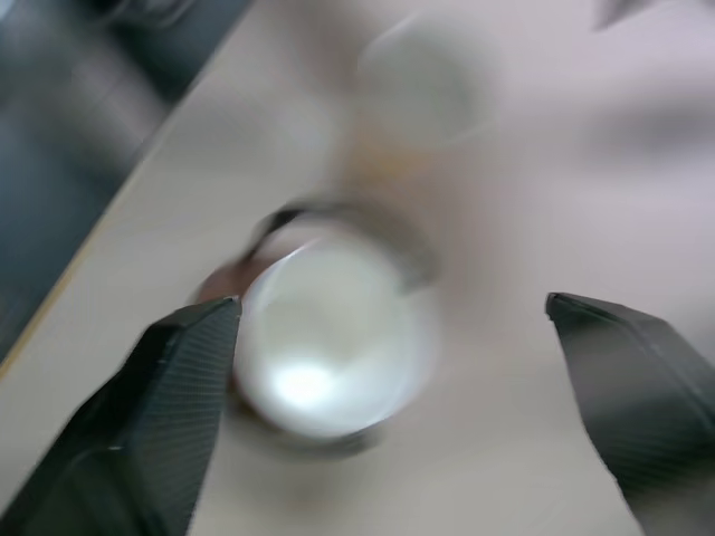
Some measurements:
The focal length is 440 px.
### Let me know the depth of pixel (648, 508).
~68 millimeters

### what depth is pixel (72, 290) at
~245 millimeters

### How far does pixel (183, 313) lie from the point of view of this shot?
~84 millimeters

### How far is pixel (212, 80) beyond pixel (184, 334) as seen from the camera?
~231 millimeters

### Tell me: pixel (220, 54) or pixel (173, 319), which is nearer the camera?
pixel (173, 319)

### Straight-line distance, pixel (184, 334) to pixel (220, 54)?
~296 millimeters

